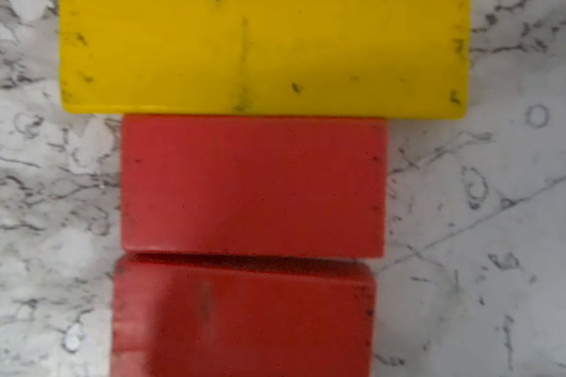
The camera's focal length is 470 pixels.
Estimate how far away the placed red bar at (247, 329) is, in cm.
10.2
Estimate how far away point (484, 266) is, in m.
0.120
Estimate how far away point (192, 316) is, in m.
0.101
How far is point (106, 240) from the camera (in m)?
0.124
